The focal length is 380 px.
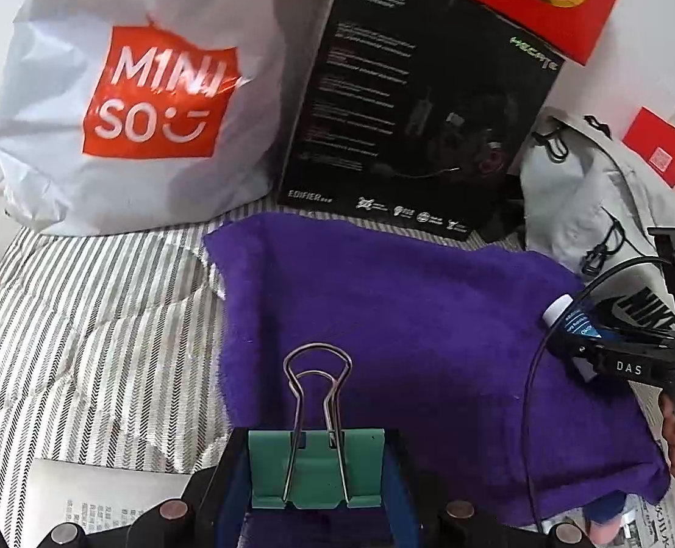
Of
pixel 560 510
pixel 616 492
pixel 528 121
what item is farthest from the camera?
pixel 528 121

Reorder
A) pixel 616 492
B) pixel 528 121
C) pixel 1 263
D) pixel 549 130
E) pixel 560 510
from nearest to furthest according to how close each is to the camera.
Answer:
pixel 560 510 < pixel 616 492 < pixel 1 263 < pixel 528 121 < pixel 549 130

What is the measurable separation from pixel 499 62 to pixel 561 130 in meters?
0.142

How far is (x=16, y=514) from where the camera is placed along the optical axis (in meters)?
0.099

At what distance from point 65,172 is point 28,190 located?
49 millimetres

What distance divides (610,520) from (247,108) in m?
0.366

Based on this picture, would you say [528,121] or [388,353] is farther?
[528,121]

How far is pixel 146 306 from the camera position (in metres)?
0.221

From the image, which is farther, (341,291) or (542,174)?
(542,174)

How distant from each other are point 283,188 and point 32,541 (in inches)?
12.50

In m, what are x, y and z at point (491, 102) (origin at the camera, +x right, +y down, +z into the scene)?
(0.136, -0.158, 0.290)

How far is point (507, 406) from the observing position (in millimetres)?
236

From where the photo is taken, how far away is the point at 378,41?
248 millimetres

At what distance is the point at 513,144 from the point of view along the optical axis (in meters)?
0.321

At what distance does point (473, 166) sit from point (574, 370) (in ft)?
0.698

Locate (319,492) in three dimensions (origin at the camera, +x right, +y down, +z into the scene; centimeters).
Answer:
(-0.5, 6.6, 10.0)

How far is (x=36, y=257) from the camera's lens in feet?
0.722

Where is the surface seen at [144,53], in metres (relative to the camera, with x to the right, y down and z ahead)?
(-0.106, -0.134, 0.169)

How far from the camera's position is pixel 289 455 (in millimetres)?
101

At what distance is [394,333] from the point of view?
0.256m

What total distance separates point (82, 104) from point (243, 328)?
0.176 metres

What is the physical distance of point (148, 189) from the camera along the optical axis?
0.754 ft

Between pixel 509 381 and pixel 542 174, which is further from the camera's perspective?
pixel 542 174
